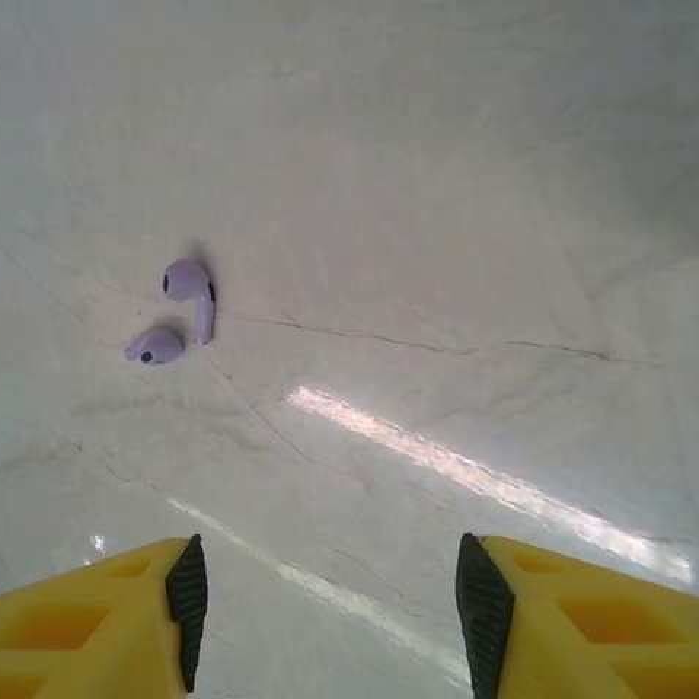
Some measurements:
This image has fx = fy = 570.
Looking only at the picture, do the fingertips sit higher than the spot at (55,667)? yes
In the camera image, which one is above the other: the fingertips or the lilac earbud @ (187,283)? the lilac earbud @ (187,283)
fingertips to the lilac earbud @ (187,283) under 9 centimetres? no
